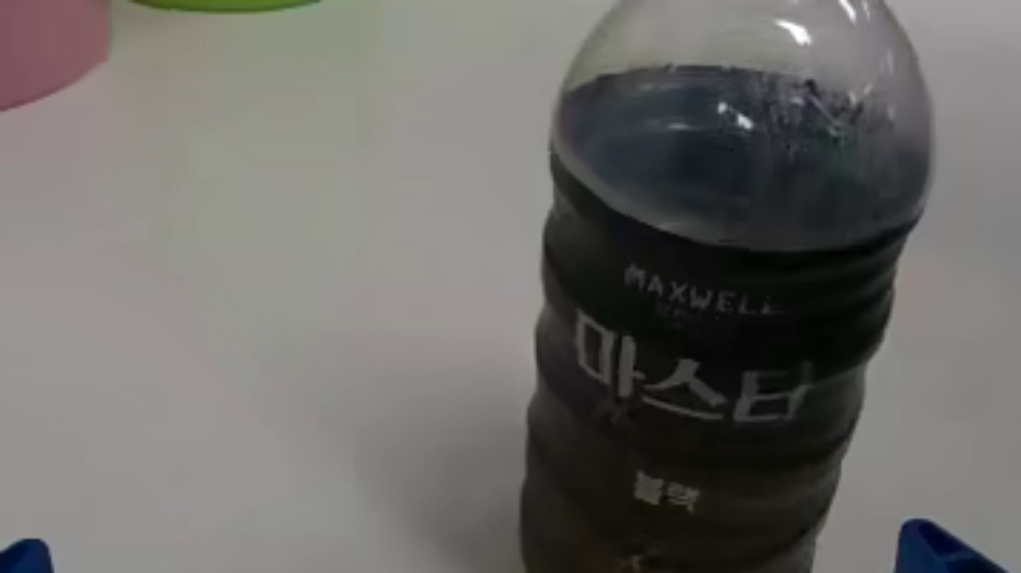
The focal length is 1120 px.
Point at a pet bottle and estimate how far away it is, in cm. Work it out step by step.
Pixel: (725, 300)
Opposite edges: (551, 205), (907, 234)
Size in the image = sqrt((907 - 551)**2 + (234 - 205)**2) = 357 px
Actual size ~ 6.2 cm
Distance from the camera = focal length * actual size / size in the image = 1120 * 6.2 / 357 = 19.5 cm
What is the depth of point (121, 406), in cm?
31.7
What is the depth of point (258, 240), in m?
0.39
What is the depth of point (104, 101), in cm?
46.6
